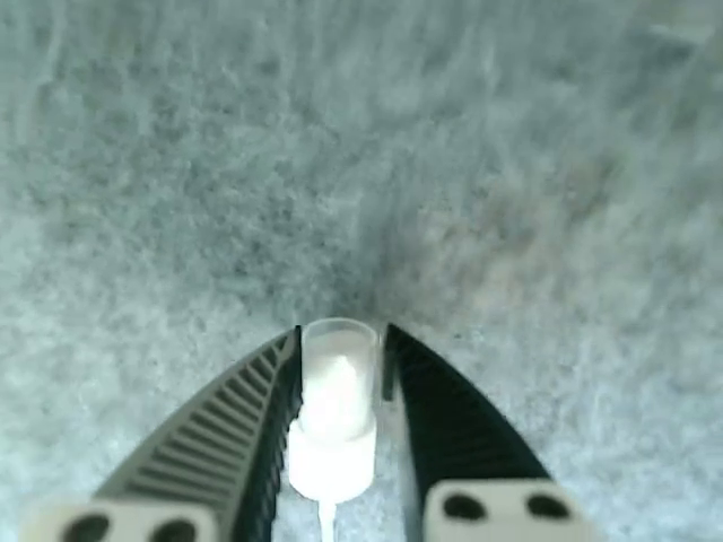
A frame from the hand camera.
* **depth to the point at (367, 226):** 14 cm
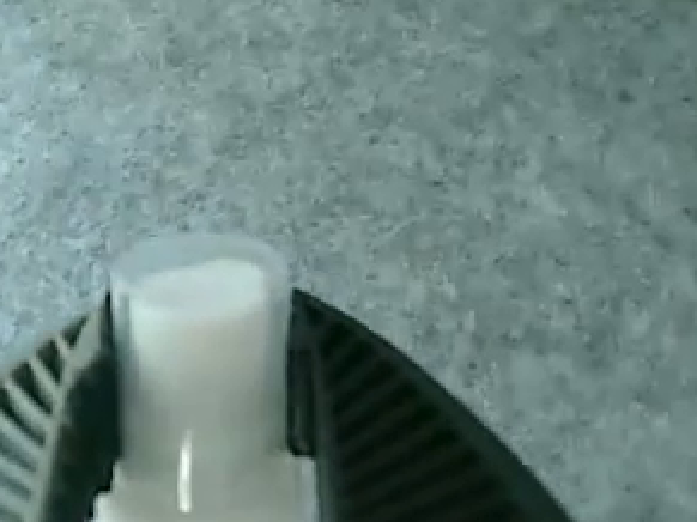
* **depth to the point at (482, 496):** 10 cm
